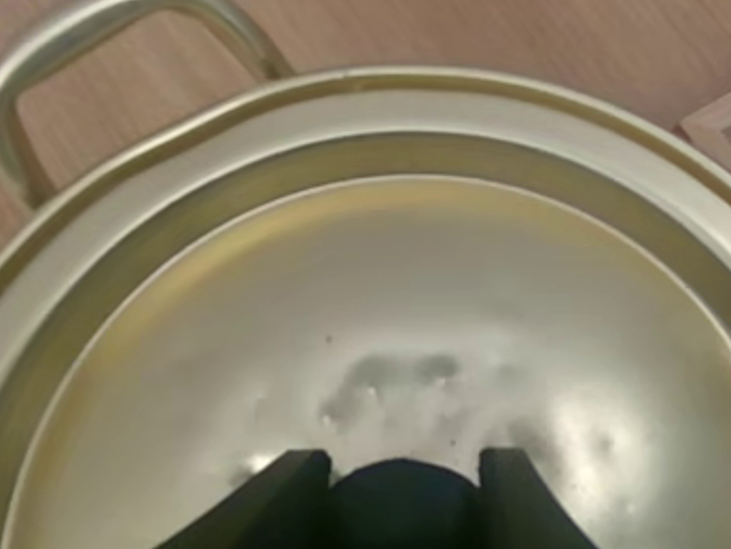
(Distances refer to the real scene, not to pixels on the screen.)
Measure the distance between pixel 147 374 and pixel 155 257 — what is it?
0.066 ft

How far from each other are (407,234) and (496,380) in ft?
0.10

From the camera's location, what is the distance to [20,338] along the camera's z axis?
148mm

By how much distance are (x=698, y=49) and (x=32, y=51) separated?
178 mm

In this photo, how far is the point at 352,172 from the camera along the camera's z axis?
0.499 ft

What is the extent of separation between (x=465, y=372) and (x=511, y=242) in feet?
0.08

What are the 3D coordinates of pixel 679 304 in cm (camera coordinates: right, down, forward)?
(5.5, 0.5, 14.0)

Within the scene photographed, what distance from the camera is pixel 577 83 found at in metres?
0.23

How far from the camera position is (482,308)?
5.55 inches

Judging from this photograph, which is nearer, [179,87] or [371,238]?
[371,238]

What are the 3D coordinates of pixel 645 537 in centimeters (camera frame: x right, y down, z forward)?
(4.4, 4.2, 12.5)

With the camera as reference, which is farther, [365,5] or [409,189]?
[365,5]

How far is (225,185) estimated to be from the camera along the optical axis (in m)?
0.15

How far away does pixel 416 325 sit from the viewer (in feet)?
0.46

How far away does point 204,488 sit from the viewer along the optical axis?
0.452 feet

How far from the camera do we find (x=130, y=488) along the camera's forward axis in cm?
14.3

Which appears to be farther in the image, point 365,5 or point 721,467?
point 365,5

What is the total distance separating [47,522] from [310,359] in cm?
5.2

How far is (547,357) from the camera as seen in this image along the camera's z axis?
0.14 meters

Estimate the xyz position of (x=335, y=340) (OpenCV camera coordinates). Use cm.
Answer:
(-0.5, 1.1, 14.2)

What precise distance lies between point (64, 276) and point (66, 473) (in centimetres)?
3.3
